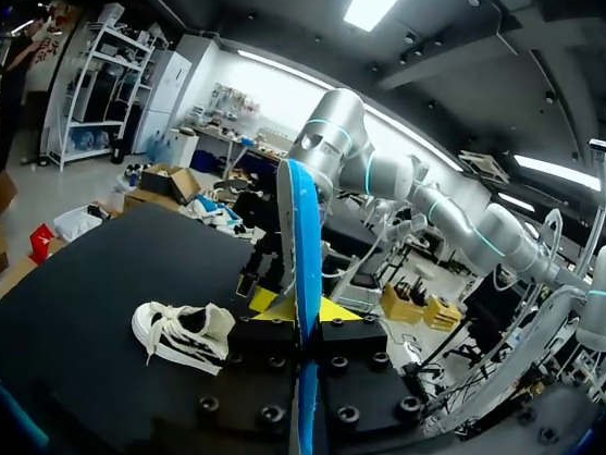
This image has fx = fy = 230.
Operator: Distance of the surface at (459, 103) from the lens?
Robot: 3.17 meters
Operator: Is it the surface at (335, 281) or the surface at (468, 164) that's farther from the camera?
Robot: the surface at (468, 164)
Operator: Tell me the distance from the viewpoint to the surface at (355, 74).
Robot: 3.81 meters
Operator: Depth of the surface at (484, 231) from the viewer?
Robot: 0.44 meters
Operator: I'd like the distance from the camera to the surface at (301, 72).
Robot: 3.89 meters
